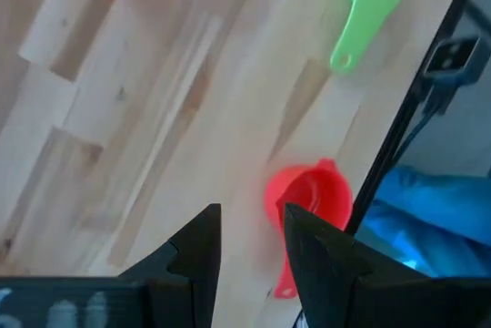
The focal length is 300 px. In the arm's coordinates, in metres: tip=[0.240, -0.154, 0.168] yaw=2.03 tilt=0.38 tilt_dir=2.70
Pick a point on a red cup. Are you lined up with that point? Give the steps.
Red cup: pixel (313, 187)
Going straight down, the gripper lands at: (184, 165)
Offset right in the picture: about 0.126 m
Offset up in the picture: about -0.024 m
Picture right, in the arm's axes = (cos(yaw), sin(yaw)) = (cos(2.03), sin(2.03)) = (-0.443, 0.896)
Picture up, in the arm's axes = (-sin(yaw), cos(yaw)) = (-0.896, -0.443)
Move = offset right * picture right + offset up * picture up = 0.126 * (-0.443, 0.896) + (-0.024) * (-0.896, -0.443) = (-0.034, 0.124) m
Goal = tip + move = (0.240, -0.154) + (-0.034, 0.124) = (0.206, -0.030) m
Length of the move = sqrt((-0.034)^2 + 0.124^2) = 0.129 m
Lined up (within 0.02 m)? 0.129 >= 0.02, so no
